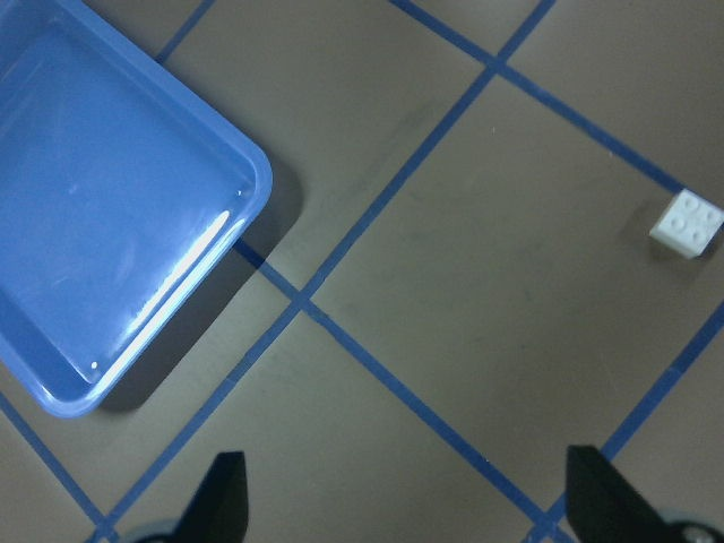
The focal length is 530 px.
Seen from the camera, the spot at pixel x=93, y=497 lies at a depth of 424 mm.
Seen from the camera, the spot at pixel x=359, y=489 lies at a depth of 386 mm.
Seen from the camera, the spot at pixel x=442, y=85 lies at a depth of 419 mm.
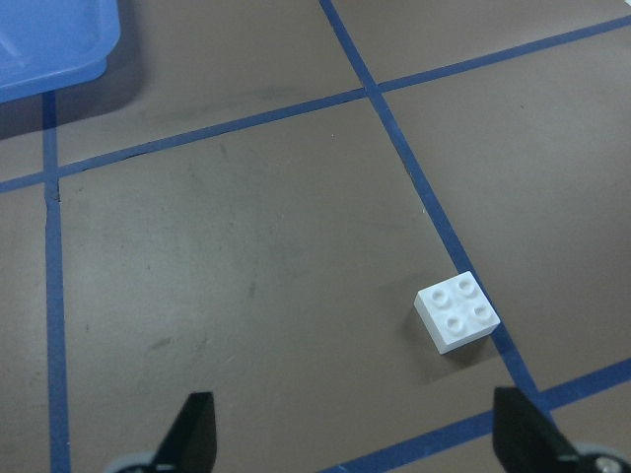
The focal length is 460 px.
Seen from the camera, the spot at pixel x=36, y=180 lies at a depth of 318 mm.
Seen from the camera, the spot at pixel x=321, y=31 lies at a depth of 381 mm.
Seen from the camera, the spot at pixel x=449, y=285 lies at a depth of 247 mm.
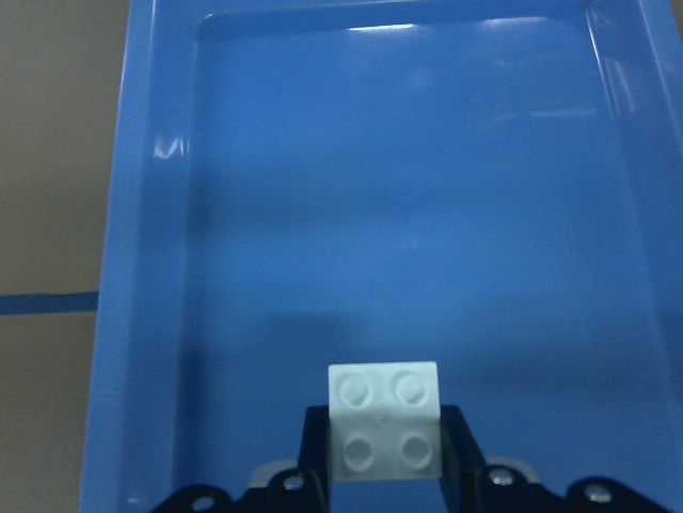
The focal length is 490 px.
Seen from the camera, the spot at pixel x=102, y=440 lies at a depth of 186 mm.
Seen from the camera, the spot at pixel x=379, y=221 lies at a depth of 240 mm.
Seen from the camera, the spot at pixel x=281, y=288 lies at a depth of 232 mm.
